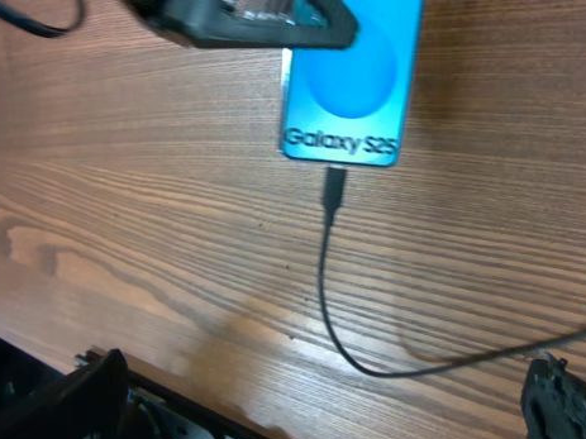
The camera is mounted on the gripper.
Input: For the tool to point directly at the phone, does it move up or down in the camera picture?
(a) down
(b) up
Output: (b)
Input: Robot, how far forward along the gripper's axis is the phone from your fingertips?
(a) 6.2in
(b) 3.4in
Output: (a)
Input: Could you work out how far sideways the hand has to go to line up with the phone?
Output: right 0.4in
